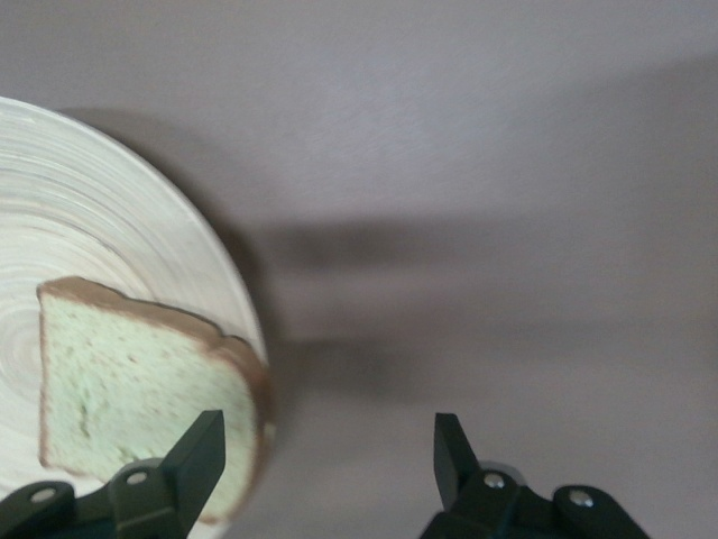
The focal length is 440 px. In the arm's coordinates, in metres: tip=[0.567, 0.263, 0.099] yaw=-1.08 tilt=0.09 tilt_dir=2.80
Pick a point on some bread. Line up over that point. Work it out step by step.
Bread: pixel (135, 393)
Going straight down, the gripper lands at: (352, 340)
Error right in the image ~ -0.116 m
Error up in the image ~ -0.018 m
Image right, in the arm's axes = (cos(yaw), sin(yaw)) = (cos(-1.08), sin(-1.08)) = (0.471, -0.882)
Image up, in the arm's axes = (-sin(yaw), cos(yaw)) = (0.882, 0.471)
Move = error right * image right + error up * image up = -0.116 * (0.471, -0.882) + (-0.018) * (0.882, 0.471) = (-0.071, 0.094) m
New position = tip + move = (0.567, 0.263) + (-0.071, 0.094) = (0.496, 0.357) m
Distance to move = sqrt((-0.071)**2 + 0.094**2) = 0.118 m
Lined up before the move (within 0.02 m)? 0.118 >= 0.02, so no
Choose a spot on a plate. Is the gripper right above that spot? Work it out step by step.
Plate: pixel (101, 213)
Going straight down, the gripper lands at: (352, 340)
Error right in the image ~ -0.136 m
Error up in the image ~ 0.079 m
Image right, in the arm's axes = (cos(yaw), sin(yaw)) = (cos(-1.08), sin(-1.08)) = (0.471, -0.882)
Image up, in the arm's axes = (-sin(yaw), cos(yaw)) = (0.882, 0.471)
Move = error right * image right + error up * image up = -0.136 * (0.471, -0.882) + 0.079 * (0.882, 0.471) = (0.006, 0.157) m
New position = tip + move = (0.567, 0.263) + (0.006, 0.157) = (0.573, 0.420) m
Distance to move = sqrt(0.006**2 + 0.157**2) = 0.157 m
Lined up (within 0.02 m)? 0.157 >= 0.02, so no
